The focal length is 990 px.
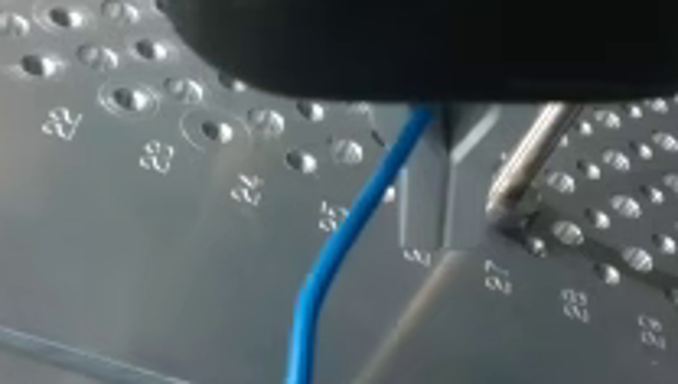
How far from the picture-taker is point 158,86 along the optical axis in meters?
0.224

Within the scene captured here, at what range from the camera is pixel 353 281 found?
0.668ft

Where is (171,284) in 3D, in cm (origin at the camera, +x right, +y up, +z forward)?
(-3.1, -1.7, 18.5)

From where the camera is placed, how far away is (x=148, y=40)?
235 millimetres

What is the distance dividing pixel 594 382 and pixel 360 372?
5.6 centimetres

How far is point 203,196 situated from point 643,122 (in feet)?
0.512

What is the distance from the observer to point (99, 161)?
7.89 inches

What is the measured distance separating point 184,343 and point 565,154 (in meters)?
0.135

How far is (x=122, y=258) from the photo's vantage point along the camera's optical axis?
7.28 inches

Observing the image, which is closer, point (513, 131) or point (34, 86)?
point (34, 86)

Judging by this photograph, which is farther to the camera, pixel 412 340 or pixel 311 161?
pixel 311 161

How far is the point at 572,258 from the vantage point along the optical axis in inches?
9.37

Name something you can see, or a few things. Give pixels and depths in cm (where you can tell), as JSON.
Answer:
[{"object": "post", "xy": [526, 154], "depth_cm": 22.7}, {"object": "blue cable", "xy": [311, 304]}]

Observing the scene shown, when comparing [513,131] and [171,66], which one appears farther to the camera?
[513,131]

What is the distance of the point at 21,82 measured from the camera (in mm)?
208

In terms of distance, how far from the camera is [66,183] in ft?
0.633

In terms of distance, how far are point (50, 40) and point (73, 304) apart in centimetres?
7.4

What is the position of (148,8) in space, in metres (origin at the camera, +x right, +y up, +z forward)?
(-0.047, 0.045, 0.244)
